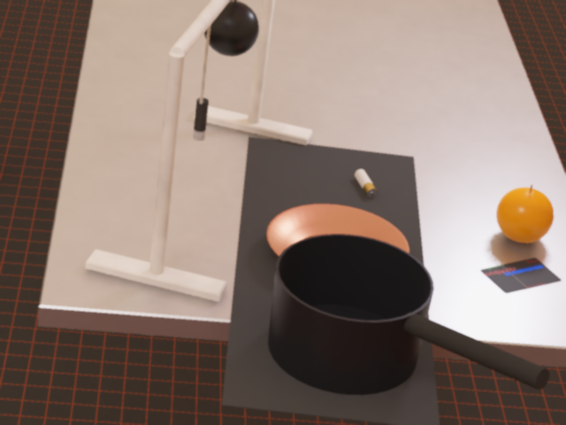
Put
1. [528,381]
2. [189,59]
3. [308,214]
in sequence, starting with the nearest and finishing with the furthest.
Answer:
1. [528,381]
2. [308,214]
3. [189,59]

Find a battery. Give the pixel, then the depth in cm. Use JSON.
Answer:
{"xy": [201, 119], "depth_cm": 179.7}

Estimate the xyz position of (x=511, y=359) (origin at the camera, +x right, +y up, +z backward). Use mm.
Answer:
(222, -143, -1508)

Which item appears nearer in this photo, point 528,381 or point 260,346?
point 528,381

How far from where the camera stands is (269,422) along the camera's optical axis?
2609 mm

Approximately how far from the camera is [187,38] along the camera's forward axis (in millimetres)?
1646

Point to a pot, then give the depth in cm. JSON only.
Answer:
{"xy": [364, 294], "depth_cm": 175.1}

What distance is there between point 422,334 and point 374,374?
0.074 meters

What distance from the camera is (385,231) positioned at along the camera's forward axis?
188.8 centimetres

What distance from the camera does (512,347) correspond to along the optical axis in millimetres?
1750

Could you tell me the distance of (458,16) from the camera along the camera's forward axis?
255.1 centimetres

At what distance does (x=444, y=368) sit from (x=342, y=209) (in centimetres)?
96.0

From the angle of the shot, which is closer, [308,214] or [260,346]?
[260,346]

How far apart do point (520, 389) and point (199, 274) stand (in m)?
1.143

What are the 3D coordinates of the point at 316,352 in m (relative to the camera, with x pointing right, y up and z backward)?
(0.034, -0.145, -1.606)

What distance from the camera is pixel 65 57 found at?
3723mm

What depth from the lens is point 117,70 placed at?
7.297ft

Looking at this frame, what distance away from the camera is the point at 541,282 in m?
1.864

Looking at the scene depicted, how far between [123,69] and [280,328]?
71.6 centimetres
